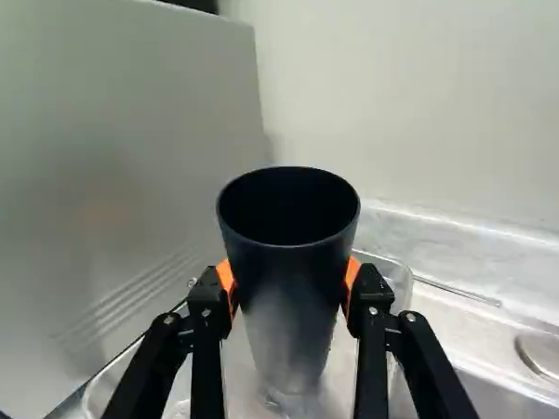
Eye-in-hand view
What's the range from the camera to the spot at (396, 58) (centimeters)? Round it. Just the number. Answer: 27
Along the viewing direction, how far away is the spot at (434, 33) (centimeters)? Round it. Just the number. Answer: 24
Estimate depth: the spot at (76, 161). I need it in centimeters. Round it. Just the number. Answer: 16
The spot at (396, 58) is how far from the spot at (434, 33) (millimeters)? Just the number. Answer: 42
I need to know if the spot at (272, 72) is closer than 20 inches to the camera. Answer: Yes
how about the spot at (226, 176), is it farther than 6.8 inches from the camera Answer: Yes
